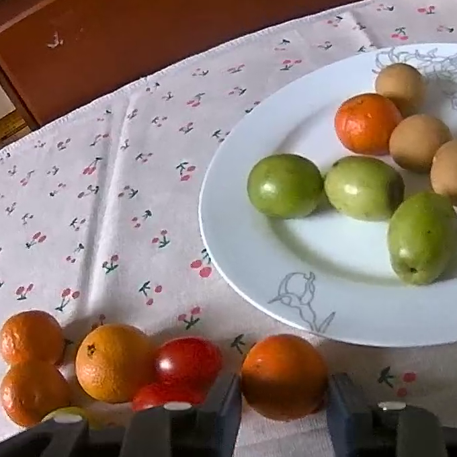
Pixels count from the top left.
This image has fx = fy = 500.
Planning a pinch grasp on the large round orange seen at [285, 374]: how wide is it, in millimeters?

25 mm

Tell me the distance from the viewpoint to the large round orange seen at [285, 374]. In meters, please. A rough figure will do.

0.14 m

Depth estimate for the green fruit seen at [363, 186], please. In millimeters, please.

195 mm

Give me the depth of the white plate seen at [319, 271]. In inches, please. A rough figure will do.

8 in

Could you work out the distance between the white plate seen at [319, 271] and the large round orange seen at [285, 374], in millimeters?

67 mm

